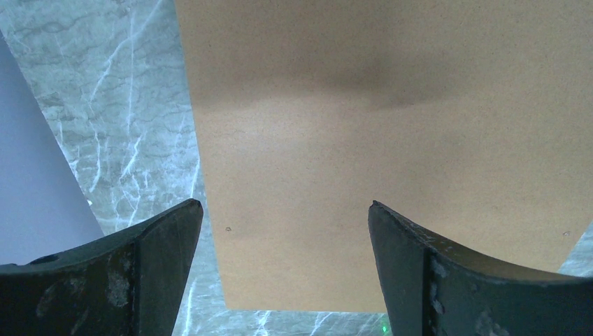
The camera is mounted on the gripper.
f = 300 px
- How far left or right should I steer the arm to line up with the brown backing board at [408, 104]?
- Best guess: 7.8 centimeters to the right.
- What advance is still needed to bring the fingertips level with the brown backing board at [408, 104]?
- I'd say 7.5 centimeters.
